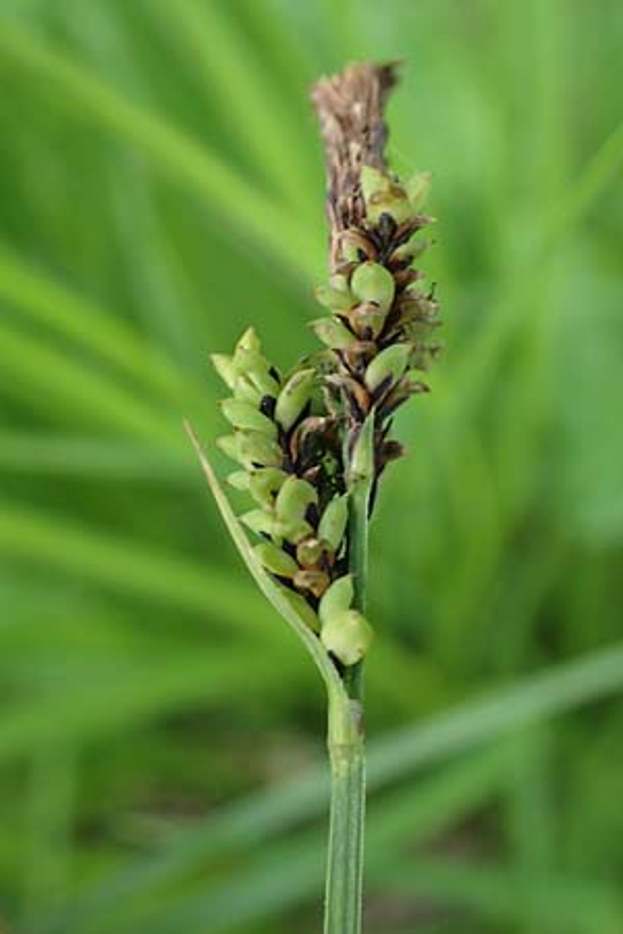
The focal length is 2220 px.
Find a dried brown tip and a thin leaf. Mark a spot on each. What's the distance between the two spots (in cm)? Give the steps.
Dried brown tip: at (351, 138), depth: about 11.5 cm
Thin leaf: at (266, 578), depth: about 11.0 cm
Difference in the image plane: about 2.3 cm
Depth difference = 11.5 - 11.0 = 0.5 cm
Total distance = sqrt(difference in the image plane^2 + depth difference^2) = sqrt(2.3^2 + 0.5^2) = 2.4 cm
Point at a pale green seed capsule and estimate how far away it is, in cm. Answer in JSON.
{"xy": [293, 397], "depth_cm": 11.1}
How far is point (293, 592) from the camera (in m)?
0.112
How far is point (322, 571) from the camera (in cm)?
11.0
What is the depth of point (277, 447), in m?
0.112
